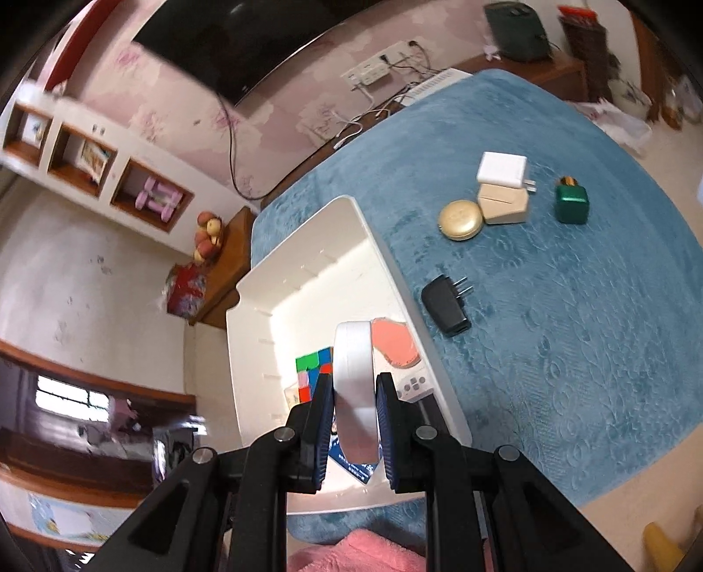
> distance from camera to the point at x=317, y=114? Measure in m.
About 1.056 m from the camera.
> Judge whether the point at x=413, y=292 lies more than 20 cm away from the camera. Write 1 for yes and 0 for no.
1
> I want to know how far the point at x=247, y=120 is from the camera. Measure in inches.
Its depth is about 38.4 in.
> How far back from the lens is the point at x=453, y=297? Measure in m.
Estimated at 0.258 m.
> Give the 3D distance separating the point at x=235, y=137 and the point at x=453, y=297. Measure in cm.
120.9 cm or so.
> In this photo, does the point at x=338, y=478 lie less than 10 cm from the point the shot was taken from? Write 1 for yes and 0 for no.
0
